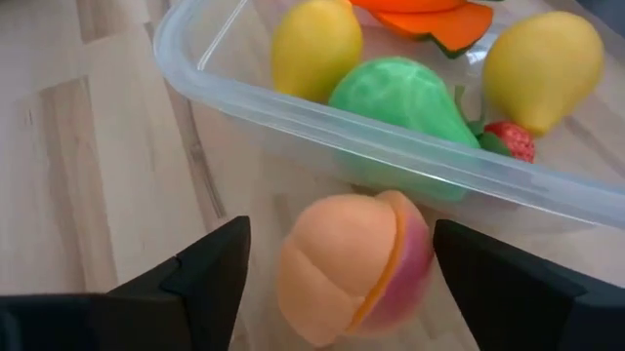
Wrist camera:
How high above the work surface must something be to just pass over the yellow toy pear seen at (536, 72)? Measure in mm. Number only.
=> 45
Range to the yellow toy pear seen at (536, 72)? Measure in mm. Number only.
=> 131
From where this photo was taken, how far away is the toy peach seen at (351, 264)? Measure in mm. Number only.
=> 88
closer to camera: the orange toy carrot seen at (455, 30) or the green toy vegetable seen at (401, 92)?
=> green toy vegetable
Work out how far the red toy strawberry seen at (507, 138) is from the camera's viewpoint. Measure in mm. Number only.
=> 126
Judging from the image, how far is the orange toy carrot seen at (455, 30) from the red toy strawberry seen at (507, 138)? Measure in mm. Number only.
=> 74
